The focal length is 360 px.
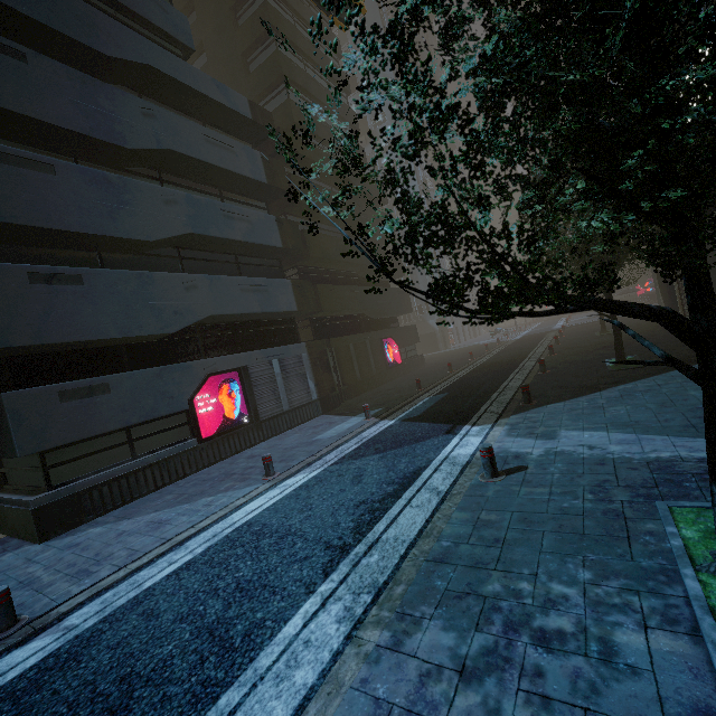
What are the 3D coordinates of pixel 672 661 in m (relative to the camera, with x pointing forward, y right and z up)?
(2.54, 2.23, -2.15)

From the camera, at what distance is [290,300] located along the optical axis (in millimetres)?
16438

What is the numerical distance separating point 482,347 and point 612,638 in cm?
3352

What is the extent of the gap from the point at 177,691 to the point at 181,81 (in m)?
17.8

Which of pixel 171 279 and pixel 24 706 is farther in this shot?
pixel 171 279

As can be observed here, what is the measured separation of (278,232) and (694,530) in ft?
54.4

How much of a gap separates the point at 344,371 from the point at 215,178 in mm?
10875

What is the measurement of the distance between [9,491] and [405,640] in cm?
1206

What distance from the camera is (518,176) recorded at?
4.92 m

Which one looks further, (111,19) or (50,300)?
(111,19)

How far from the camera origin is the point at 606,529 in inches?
161

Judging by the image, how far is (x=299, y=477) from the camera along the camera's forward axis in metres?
8.68

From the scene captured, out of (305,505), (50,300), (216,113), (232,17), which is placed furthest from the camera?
(232,17)

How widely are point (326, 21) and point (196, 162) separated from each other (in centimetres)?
2453

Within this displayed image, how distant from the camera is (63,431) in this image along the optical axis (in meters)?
8.77

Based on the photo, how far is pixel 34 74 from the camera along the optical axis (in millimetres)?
9609

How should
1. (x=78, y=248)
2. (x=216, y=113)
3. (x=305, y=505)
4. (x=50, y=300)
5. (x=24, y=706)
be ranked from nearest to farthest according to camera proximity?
1. (x=24, y=706)
2. (x=305, y=505)
3. (x=50, y=300)
4. (x=78, y=248)
5. (x=216, y=113)

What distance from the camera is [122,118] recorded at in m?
11.4

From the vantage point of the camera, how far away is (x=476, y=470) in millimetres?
6625

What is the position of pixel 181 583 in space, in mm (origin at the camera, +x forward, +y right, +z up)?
(5152, -2536, -3244)

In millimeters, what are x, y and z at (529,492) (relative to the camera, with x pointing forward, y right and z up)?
(5320, 2552, -2003)

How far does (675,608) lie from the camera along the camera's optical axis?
2.94m

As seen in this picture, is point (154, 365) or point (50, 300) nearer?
point (50, 300)
